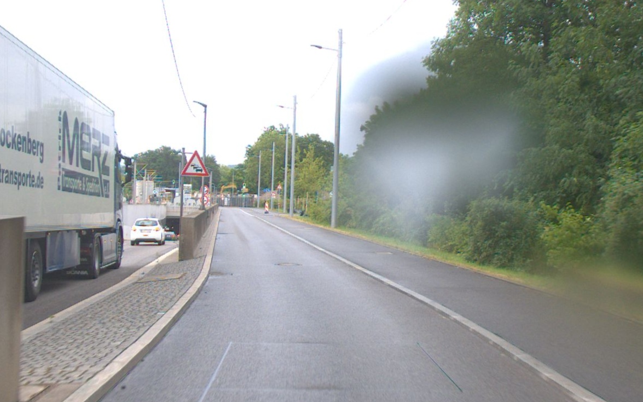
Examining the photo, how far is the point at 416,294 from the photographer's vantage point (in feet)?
50.3

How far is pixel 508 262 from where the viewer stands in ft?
73.2

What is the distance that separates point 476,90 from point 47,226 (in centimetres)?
2178

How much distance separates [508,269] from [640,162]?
4.27 metres

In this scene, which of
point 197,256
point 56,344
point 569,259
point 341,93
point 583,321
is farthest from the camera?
point 341,93

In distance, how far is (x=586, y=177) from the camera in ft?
74.5

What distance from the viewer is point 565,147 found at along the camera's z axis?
2456 centimetres

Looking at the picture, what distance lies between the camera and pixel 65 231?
17.1 meters

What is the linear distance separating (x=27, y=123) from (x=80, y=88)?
440 centimetres

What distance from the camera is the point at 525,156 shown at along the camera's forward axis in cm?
2548

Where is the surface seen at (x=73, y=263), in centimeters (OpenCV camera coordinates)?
(-506, 122, 1820)

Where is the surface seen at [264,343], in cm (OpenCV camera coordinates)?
(-65, 157, 1022)

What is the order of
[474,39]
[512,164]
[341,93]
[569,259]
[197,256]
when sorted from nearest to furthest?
[569,259]
[197,256]
[512,164]
[474,39]
[341,93]

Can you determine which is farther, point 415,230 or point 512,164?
point 415,230

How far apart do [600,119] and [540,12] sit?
6533mm

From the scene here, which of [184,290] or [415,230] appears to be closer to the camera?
[184,290]

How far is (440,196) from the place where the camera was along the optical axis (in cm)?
4376

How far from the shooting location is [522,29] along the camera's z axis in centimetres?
3113

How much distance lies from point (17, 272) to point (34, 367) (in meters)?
2.50

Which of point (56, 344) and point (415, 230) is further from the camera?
point (415, 230)

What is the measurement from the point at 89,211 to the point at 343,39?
3374cm

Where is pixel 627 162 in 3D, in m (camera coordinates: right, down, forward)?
(7.00, -0.83, 19.97)

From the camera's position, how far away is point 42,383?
7.48 metres
